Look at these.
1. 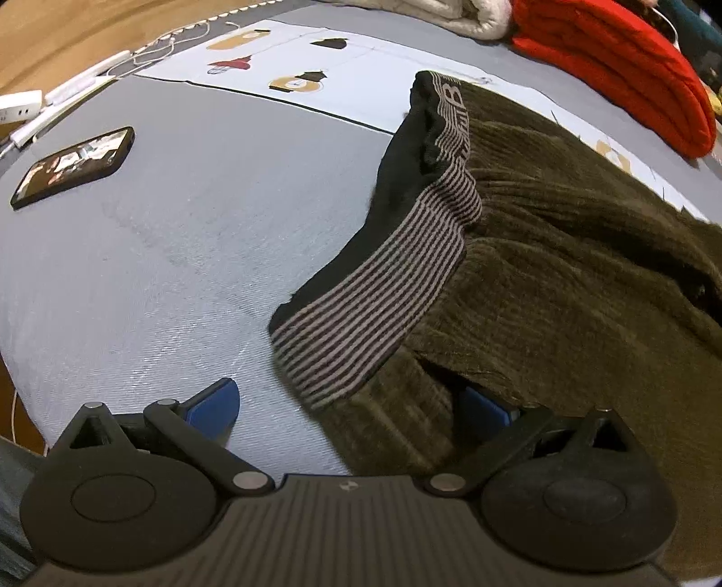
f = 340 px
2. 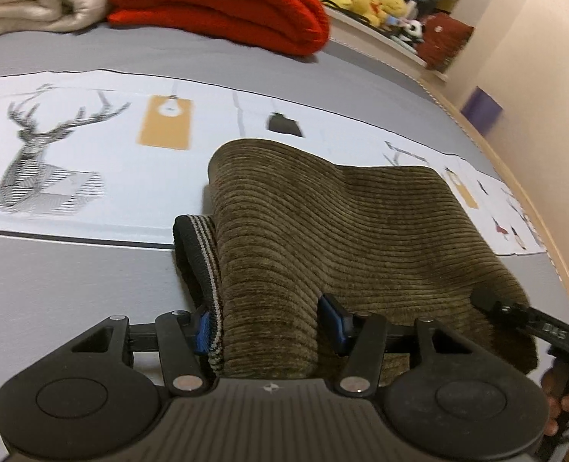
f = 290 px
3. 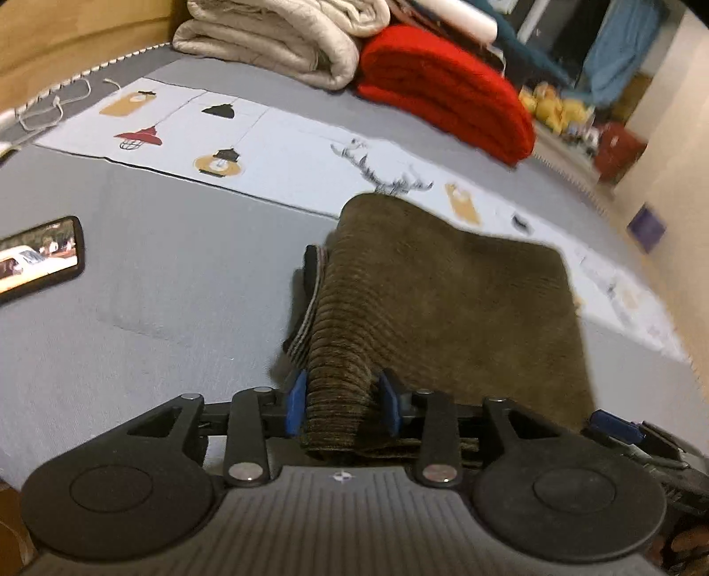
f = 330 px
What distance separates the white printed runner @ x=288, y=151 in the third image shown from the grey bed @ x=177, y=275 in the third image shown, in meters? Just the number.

0.281

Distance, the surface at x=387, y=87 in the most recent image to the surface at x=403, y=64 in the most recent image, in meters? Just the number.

0.089

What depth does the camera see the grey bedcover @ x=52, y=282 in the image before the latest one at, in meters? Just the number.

0.156

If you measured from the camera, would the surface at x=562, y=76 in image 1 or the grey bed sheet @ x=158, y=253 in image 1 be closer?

grey bed sheet @ x=158, y=253 in image 1

